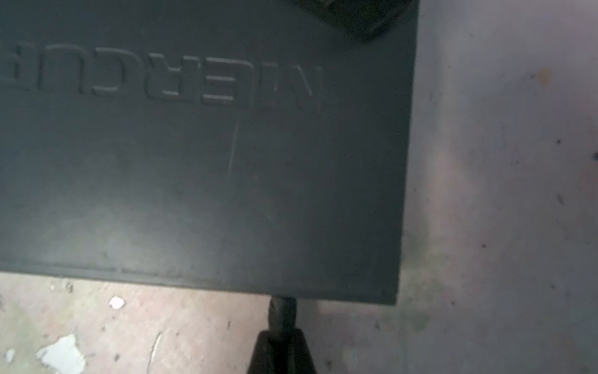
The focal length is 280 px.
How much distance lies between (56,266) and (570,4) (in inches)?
7.57

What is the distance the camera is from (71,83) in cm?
7.5

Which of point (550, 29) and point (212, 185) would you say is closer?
point (212, 185)

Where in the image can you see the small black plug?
(282, 309)

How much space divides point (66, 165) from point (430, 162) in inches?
4.61

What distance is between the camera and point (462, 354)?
4.09 inches

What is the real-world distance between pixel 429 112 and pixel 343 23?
0.156 ft

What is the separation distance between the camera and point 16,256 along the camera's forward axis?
2.90 inches

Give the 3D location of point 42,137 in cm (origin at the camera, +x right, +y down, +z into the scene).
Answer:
(-7.3, -1.3, 7.5)

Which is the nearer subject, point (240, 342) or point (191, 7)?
point (191, 7)

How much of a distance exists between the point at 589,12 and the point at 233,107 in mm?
136

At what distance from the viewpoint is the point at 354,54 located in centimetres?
8.1

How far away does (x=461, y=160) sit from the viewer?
10.7cm

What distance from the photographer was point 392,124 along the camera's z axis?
8.3 cm

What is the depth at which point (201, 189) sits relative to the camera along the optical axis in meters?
0.08

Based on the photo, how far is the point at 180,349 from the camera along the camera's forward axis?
0.10 metres

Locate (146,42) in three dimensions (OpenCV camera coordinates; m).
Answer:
(-0.044, -0.039, 0.077)
